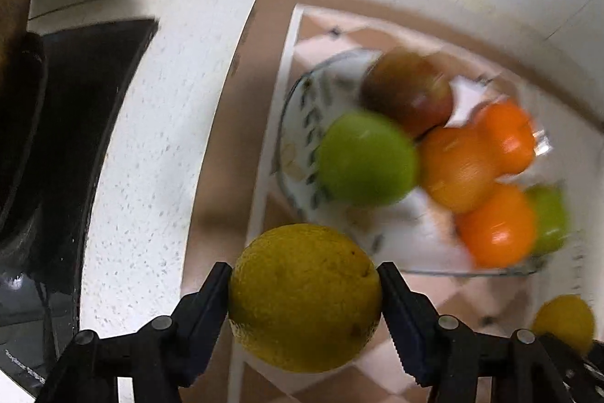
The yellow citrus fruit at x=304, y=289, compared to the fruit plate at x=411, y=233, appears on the left side in the image.
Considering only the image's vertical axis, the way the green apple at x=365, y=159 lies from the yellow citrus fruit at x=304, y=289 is up.
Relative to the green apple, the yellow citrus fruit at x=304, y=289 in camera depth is closer.
